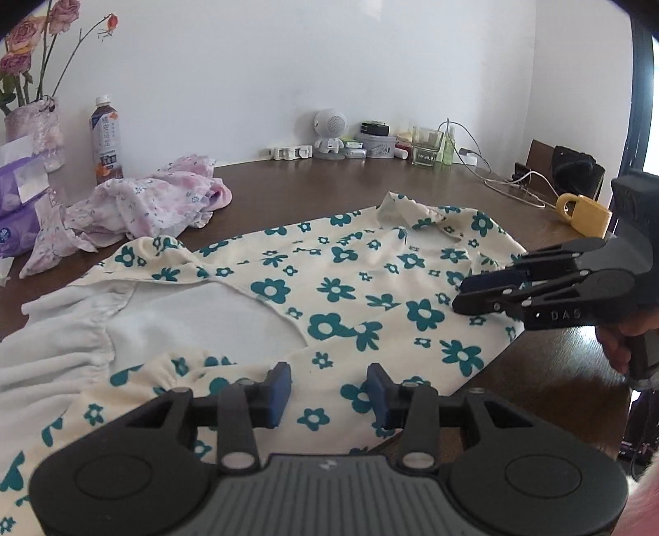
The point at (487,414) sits eight centimetres from the camera.
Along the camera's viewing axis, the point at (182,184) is thirty-four centimetres out.
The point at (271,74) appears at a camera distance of fifty-eight centimetres.
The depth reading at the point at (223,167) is sixty-one centimetres.
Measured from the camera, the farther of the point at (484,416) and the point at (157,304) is the point at (157,304).
